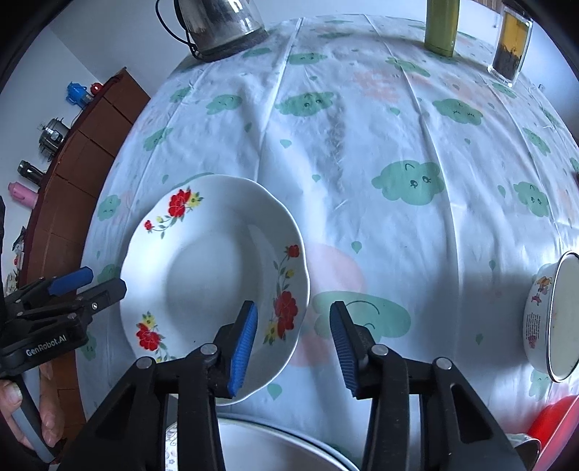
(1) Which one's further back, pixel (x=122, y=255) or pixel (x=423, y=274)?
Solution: Pixel (x=122, y=255)
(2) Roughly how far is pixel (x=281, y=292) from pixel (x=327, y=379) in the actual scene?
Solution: Roughly 7.0 cm
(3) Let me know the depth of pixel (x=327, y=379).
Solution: Roughly 13.3 cm
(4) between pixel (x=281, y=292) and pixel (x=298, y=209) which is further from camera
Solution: Pixel (x=298, y=209)
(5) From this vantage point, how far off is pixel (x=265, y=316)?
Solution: Roughly 14.5 cm
